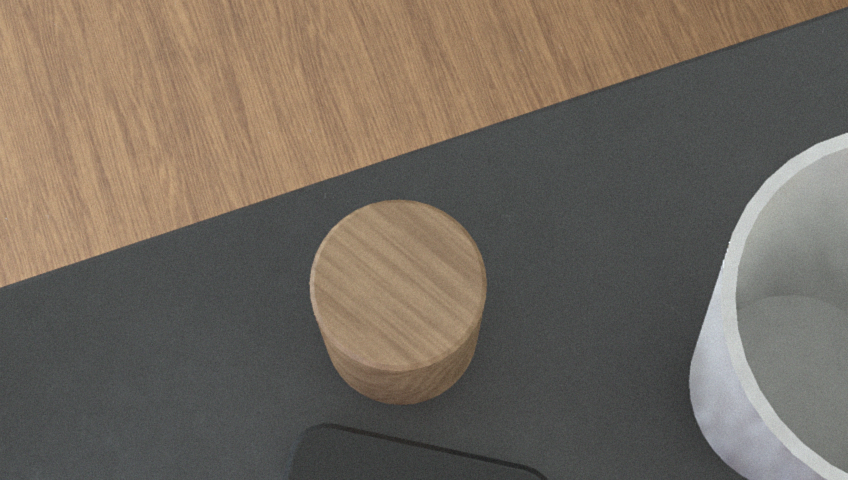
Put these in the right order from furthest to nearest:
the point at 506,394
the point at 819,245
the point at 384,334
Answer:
the point at 506,394 > the point at 819,245 > the point at 384,334

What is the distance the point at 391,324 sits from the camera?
291 mm

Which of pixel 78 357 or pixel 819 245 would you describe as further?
pixel 78 357

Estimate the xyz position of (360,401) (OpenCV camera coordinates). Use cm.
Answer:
(-1.7, 4.4, 33.7)

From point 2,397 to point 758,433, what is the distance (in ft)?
0.655

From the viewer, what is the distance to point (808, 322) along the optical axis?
13.36 inches

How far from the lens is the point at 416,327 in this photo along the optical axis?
0.955ft

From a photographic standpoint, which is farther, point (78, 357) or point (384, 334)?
point (78, 357)

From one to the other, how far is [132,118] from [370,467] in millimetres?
1022

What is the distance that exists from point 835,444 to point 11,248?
41.56 inches

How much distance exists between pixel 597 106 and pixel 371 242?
9.9 cm

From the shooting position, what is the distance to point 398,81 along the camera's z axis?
129.9 centimetres

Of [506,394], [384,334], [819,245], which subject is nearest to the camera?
[384,334]

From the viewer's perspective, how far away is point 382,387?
0.313 m

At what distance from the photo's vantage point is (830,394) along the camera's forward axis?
33.4 centimetres

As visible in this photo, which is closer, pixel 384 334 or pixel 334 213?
pixel 384 334

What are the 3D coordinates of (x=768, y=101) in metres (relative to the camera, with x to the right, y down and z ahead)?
(0.100, -0.040, 0.363)

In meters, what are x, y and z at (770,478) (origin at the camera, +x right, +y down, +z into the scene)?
(0.083, 0.057, 0.299)

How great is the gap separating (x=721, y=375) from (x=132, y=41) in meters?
1.134

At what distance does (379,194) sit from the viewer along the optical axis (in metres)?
0.354

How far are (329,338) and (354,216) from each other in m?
0.030

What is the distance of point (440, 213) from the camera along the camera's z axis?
0.299 m

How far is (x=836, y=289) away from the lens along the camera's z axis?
333 mm
